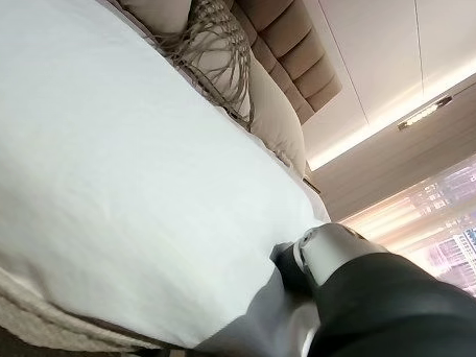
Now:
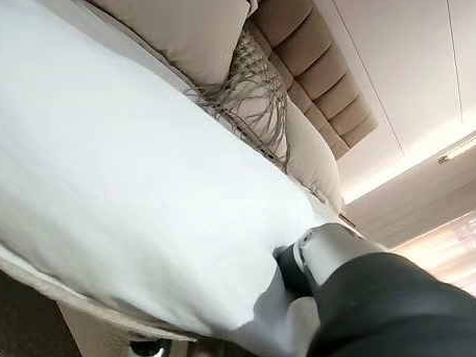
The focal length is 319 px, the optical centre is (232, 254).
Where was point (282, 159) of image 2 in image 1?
[246, 118]
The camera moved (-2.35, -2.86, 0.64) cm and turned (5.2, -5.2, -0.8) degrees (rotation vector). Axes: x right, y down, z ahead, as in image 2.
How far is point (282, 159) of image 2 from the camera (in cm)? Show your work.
In image 1: (246, 118)
Lens distortion: small
Corrected for the turn = (246, 118) rotated by (-5.2, 5.2, 0.8) degrees = (276, 150)
Shift in y = 150 - 159 = -9 px, too small to triangulate
Depth by eye: about 127.9 cm
